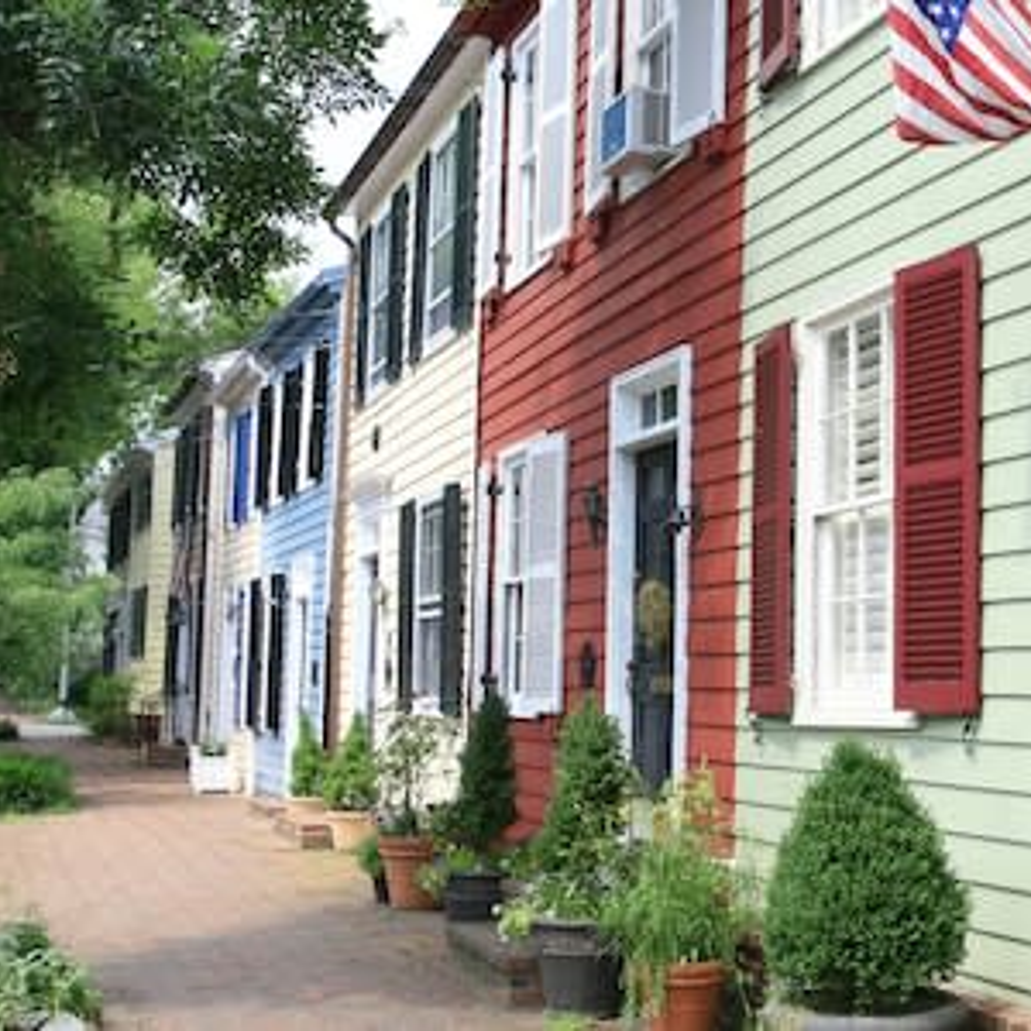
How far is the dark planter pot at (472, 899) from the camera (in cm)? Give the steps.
Edges: (441, 895), (503, 895)
Actual size ≈ 32.5 cm
Size in the image = 503 − 441 = 62 px
Focal length ≈ 1750 px
Distance from the camera = focal length × actual size ÷ size in the image = 1750 × 32.5 ÷ 62 = 917.3 cm
